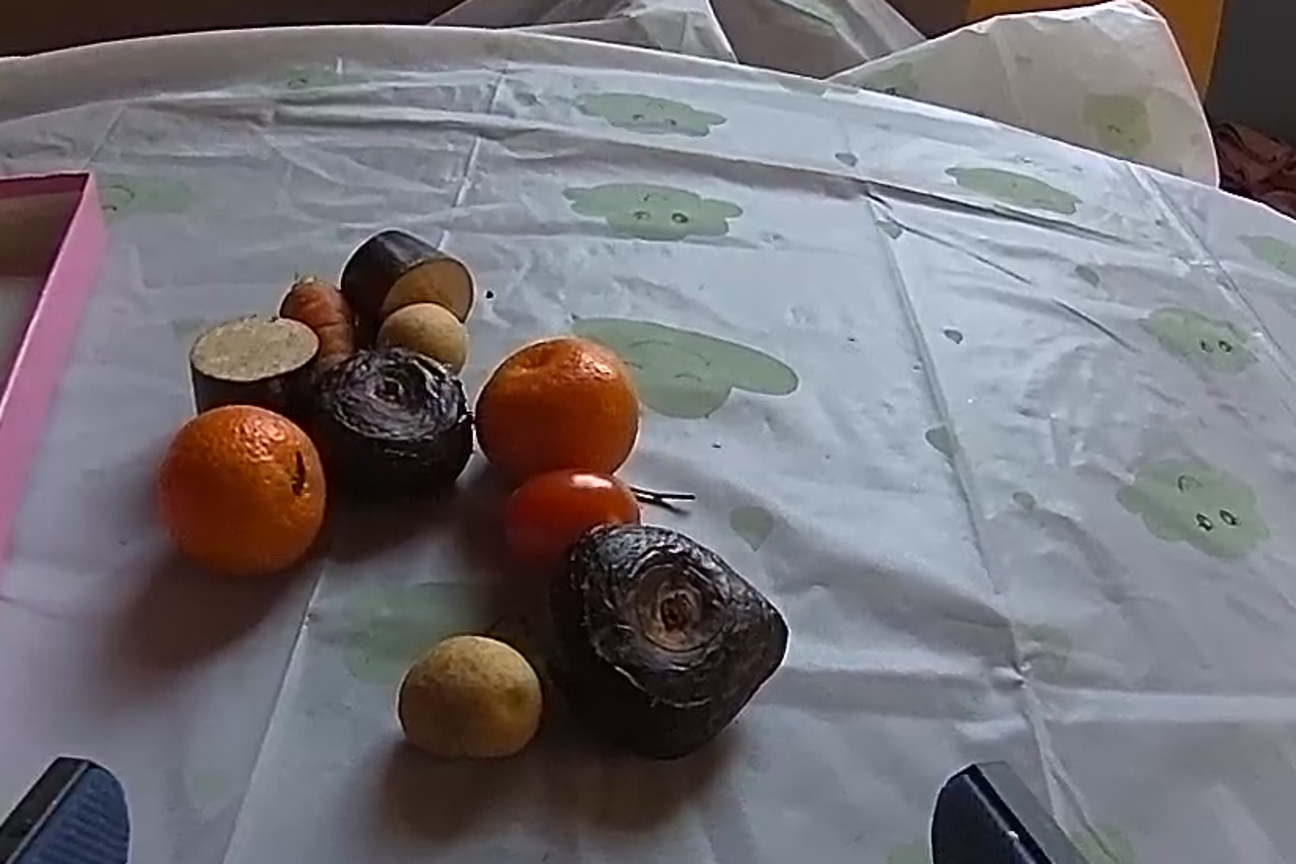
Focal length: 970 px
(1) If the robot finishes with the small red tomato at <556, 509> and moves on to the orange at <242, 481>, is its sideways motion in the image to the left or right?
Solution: left
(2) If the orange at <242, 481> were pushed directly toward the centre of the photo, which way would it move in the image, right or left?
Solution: right
